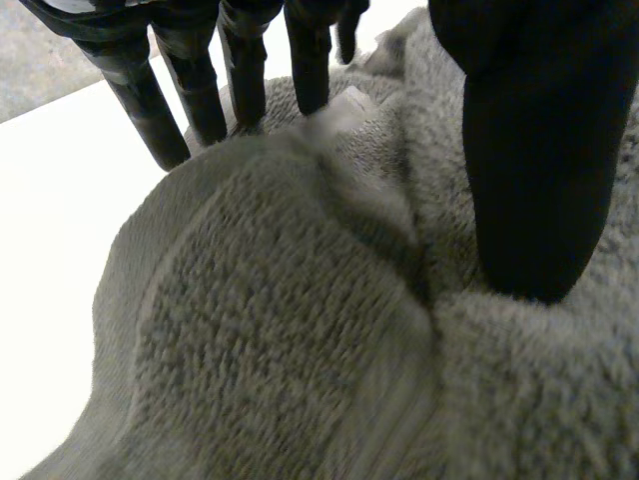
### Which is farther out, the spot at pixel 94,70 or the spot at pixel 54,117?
spot at pixel 94,70

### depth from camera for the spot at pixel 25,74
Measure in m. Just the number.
0.513

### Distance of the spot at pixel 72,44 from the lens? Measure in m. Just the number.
0.540

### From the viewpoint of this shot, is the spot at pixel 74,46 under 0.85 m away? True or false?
true

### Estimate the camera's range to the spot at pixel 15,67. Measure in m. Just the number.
0.504

